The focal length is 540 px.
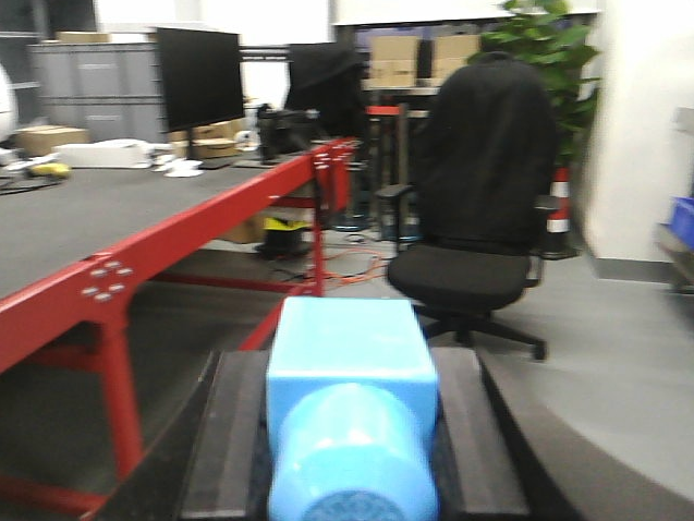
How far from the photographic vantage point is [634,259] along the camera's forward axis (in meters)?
2.67

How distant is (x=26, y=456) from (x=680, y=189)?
9.112 ft

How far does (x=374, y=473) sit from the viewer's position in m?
0.08

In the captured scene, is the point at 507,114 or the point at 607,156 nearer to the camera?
the point at 507,114

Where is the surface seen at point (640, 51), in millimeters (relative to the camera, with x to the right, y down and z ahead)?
(1291, -922, 2380)

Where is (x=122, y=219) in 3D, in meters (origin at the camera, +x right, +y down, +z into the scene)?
(-0.551, -0.101, 1.332)

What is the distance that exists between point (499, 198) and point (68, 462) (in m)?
1.70

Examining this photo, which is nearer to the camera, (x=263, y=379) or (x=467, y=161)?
(x=263, y=379)

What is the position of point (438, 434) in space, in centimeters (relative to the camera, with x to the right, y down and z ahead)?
(1.9, 3.7, 11.7)

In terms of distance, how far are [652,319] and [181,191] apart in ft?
6.55

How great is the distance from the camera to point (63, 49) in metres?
2.29

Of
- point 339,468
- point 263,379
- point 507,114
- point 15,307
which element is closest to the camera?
point 339,468

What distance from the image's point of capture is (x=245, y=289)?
8.355ft

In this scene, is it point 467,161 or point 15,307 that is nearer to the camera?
point 15,307

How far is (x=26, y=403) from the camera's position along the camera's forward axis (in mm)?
1923

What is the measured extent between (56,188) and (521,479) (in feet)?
6.17

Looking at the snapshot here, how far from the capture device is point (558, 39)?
2858 mm

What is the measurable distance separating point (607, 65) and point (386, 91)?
4.000ft

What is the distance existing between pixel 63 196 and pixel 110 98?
94.1cm

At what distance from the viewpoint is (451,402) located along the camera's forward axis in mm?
111

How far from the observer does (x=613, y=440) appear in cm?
167.1

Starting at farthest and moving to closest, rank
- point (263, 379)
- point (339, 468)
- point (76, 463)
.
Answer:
point (76, 463) → point (263, 379) → point (339, 468)

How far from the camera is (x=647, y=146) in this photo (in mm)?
2483
